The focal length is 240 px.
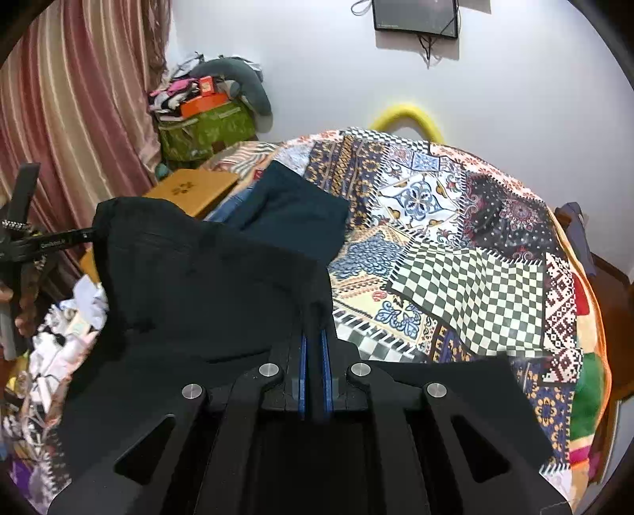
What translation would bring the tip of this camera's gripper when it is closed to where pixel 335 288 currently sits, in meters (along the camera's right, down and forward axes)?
(0.028, -0.007, 0.151)

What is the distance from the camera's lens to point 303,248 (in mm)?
392

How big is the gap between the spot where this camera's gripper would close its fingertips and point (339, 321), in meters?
0.122

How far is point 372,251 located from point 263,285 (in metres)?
0.205

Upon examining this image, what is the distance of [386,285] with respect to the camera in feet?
0.889

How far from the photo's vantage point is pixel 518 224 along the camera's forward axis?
34.3cm

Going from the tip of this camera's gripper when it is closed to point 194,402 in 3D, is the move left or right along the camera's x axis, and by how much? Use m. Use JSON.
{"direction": "left", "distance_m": 0.036}

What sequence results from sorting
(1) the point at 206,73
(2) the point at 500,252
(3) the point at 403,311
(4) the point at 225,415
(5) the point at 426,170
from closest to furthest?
(4) the point at 225,415 → (3) the point at 403,311 → (2) the point at 500,252 → (5) the point at 426,170 → (1) the point at 206,73

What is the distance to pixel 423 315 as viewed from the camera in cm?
25.3

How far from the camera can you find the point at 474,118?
85.4 cm

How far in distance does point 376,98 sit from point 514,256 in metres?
1.125

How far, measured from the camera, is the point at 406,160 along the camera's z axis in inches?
20.04

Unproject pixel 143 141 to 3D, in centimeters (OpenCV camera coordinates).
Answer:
(-115.5, -83.6, 124.7)

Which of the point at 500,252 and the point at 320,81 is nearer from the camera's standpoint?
the point at 500,252

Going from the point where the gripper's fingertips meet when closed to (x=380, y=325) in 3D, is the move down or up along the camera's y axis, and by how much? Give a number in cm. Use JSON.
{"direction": "down", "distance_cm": 2.9}

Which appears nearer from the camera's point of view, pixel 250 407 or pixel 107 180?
pixel 250 407

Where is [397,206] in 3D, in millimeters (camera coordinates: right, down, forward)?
(175, -112, 463)

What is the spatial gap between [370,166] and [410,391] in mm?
524

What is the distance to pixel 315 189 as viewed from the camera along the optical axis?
1.443 feet

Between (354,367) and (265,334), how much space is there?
0.079 meters

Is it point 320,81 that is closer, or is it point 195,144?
point 320,81

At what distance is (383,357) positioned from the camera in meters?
0.226

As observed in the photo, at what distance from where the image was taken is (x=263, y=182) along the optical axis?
0.428 metres

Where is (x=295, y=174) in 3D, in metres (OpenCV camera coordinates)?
(-0.028, -0.165, 0.436)

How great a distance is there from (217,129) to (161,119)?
1.424 feet

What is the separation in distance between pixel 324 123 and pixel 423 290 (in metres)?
1.349

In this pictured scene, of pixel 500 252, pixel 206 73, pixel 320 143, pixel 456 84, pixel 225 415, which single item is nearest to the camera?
pixel 225 415
